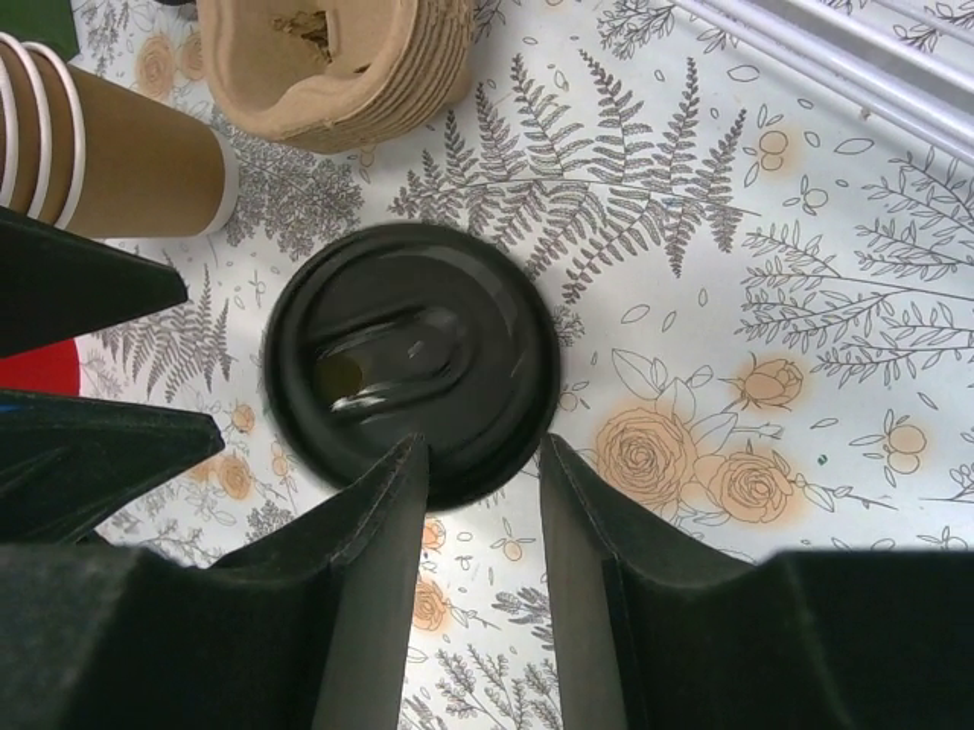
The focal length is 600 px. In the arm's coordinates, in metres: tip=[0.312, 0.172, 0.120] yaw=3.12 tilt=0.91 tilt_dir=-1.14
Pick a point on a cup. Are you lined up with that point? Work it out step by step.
Cup: at (32, 178)
Spot straight below the gripper: (616, 400)
Gap right in the image ~ -0.208 m
Gap up in the image ~ 0.090 m
Image right, in the arm's axes = (cos(yaw), sin(yaw)) = (cos(3.12), sin(3.12)) = (-1.000, 0.022)
Image up, in the arm's axes = (-sin(yaw), cos(yaw)) = (-0.022, -1.000)
Move = gap right * image right + gap up * image up = -0.208 * (-1.000, 0.022) + 0.090 * (-0.022, -1.000) = (0.206, -0.095) m
New position = tip + move = (0.312, 0.172) + (0.206, -0.095) = (0.518, 0.077) m
Distance to move = sqrt(0.206**2 + (-0.095)**2) = 0.227 m
Lined up (within 0.02 m)? 0.227 >= 0.02, so no
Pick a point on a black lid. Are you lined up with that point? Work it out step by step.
Black lid: at (411, 327)
Spot straight below the gripper: (616, 400)
Gap right in the image ~ -0.089 m
Gap up in the image ~ 0.029 m
Image right, in the arm's axes = (cos(yaw), sin(yaw)) = (cos(3.12), sin(3.12)) = (-1.000, 0.022)
Image up, in the arm's axes = (-sin(yaw), cos(yaw)) = (-0.022, -1.000)
Move = gap right * image right + gap up * image up = -0.089 * (-1.000, 0.022) + 0.029 * (-0.022, -1.000) = (0.088, -0.031) m
New position = tip + move = (0.312, 0.172) + (0.088, -0.031) = (0.400, 0.141) m
Distance to move = sqrt(0.088**2 + (-0.031)**2) = 0.093 m
Lined up (within 0.02 m)? 0.093 >= 0.02, so no
